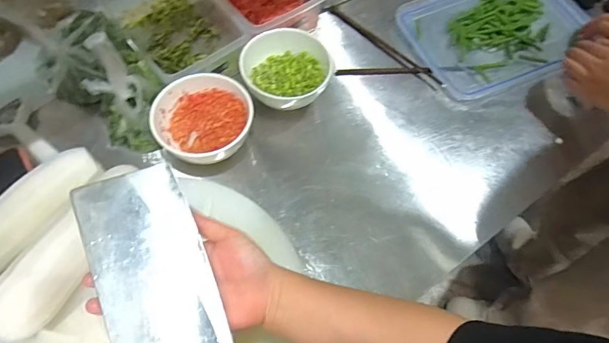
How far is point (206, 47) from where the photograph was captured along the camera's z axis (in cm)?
70.1

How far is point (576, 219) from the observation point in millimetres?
974

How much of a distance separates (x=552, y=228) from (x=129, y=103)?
3.540 feet

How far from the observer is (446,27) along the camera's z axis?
0.733m

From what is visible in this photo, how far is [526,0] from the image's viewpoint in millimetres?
770

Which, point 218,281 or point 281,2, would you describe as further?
point 281,2

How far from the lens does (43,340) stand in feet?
1.446

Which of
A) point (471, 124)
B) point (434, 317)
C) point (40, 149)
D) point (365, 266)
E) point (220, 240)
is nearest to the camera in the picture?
point (434, 317)

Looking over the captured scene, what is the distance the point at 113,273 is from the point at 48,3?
0.576 m

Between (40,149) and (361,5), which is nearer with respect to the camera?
(40,149)

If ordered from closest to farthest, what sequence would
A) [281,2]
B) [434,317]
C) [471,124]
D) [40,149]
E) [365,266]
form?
[434,317], [365,266], [40,149], [471,124], [281,2]

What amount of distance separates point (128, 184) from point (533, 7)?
0.772 metres

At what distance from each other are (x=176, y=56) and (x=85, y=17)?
0.471 ft

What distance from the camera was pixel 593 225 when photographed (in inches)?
35.99

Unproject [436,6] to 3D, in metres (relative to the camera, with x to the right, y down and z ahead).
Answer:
(0.234, -0.293, 0.747)

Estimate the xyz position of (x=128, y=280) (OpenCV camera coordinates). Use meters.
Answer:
(-0.144, 0.089, 0.324)

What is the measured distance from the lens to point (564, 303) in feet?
2.876

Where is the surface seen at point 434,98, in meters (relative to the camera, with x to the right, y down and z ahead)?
(0.211, -0.118, 0.675)

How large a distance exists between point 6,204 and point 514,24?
0.841 m

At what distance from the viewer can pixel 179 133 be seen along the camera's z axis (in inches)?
23.06

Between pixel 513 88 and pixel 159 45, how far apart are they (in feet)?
1.957

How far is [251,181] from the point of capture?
0.588 m

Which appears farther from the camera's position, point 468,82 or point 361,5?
point 361,5
